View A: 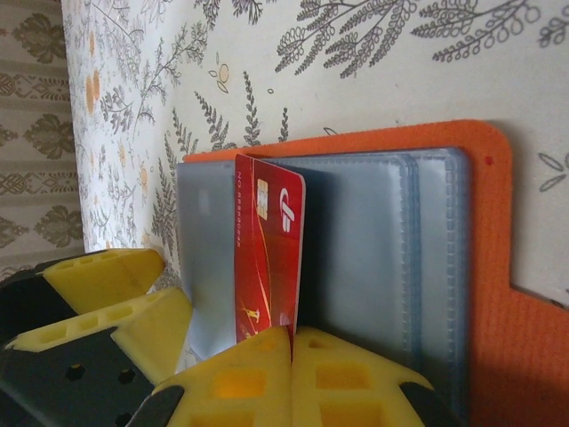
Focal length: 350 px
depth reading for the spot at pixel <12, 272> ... 20.5 inches
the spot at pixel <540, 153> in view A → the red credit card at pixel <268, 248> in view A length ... 2.6 inches
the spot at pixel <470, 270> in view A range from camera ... 2.6 inches
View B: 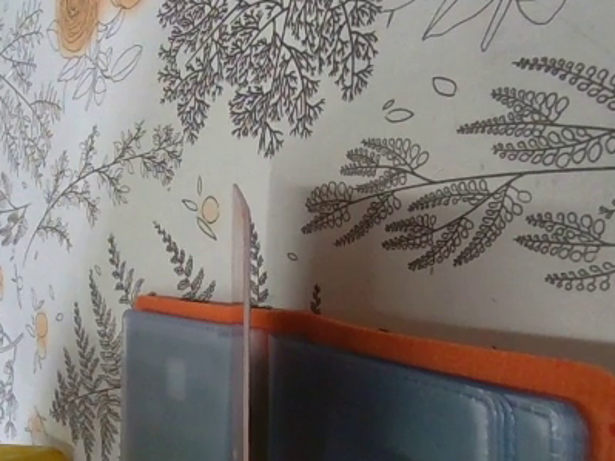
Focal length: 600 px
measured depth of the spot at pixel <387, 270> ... 4.7 inches
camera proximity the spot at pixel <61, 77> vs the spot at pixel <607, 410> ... The spot at pixel <607, 410>
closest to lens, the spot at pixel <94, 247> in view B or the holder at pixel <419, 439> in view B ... The holder at pixel <419, 439> in view B
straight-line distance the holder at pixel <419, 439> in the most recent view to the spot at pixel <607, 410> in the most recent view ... 1.2 inches
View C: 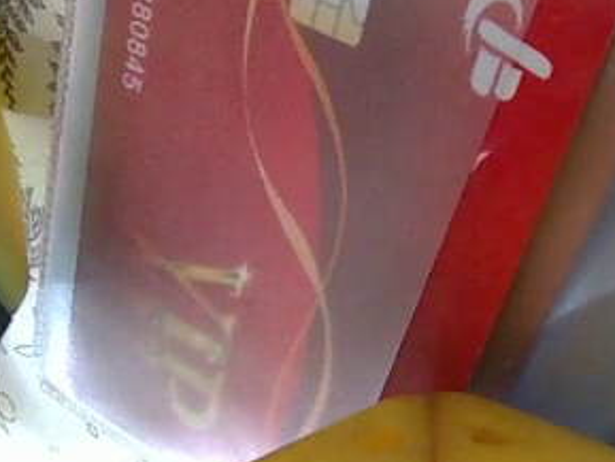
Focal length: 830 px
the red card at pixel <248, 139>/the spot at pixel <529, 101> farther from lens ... The red card at pixel <248, 139>
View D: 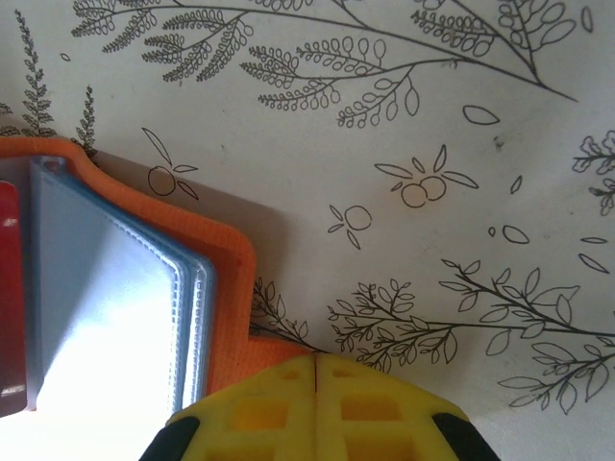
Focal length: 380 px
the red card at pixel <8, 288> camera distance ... 4.0 inches
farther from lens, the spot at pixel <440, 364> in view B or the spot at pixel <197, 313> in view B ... The spot at pixel <197, 313> in view B
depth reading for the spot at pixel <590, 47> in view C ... 2.8 inches
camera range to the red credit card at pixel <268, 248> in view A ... 3.9 inches
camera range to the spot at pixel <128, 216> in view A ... 11.0 inches
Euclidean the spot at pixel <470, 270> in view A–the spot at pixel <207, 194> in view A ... 3.9 inches
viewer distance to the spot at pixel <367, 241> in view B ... 4.9 inches
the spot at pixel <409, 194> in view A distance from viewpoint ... 2.7 inches
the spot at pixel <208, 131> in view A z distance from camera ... 6.0 inches
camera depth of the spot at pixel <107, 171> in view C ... 4.6 inches
